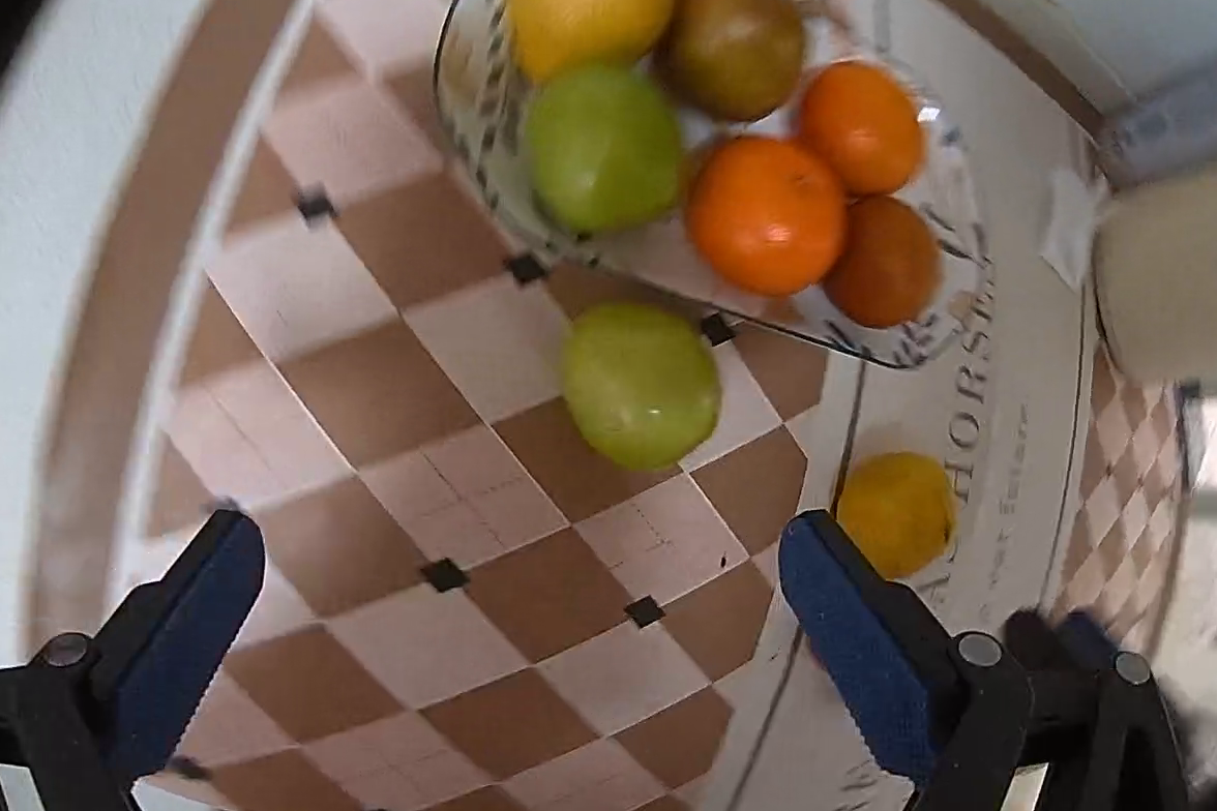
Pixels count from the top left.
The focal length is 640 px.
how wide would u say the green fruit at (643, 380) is 5.2 cm
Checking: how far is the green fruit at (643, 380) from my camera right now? 20.0 cm
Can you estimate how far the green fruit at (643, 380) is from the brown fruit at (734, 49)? 12.2 cm
